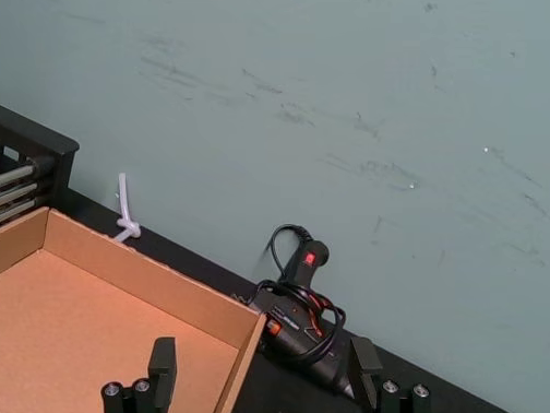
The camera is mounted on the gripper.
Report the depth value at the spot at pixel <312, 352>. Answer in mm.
329 mm
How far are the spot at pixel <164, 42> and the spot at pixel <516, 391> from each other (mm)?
462 mm
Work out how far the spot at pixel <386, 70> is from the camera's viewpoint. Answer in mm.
353 mm
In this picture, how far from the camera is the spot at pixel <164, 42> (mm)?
390 mm
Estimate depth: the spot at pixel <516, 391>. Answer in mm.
410 mm
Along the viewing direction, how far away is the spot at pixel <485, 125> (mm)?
348 mm
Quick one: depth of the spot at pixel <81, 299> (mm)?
319 mm
